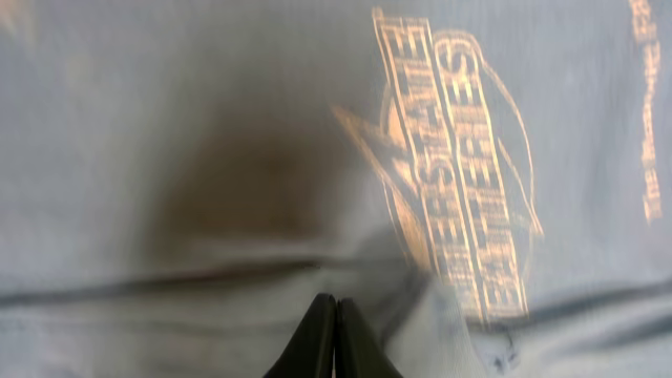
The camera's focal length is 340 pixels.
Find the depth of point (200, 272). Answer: 12.5 cm
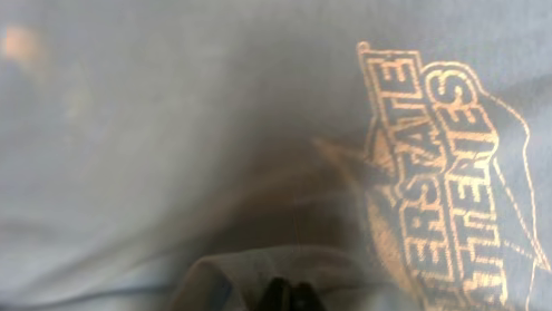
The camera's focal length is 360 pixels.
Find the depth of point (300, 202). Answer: 12.0 cm
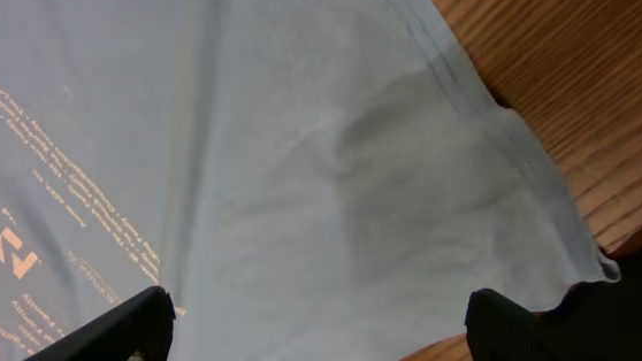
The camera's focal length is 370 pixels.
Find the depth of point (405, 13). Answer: 17.2 cm
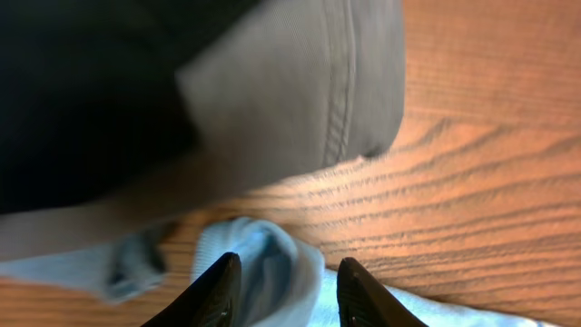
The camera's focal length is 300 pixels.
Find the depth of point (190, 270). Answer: 14.1 cm
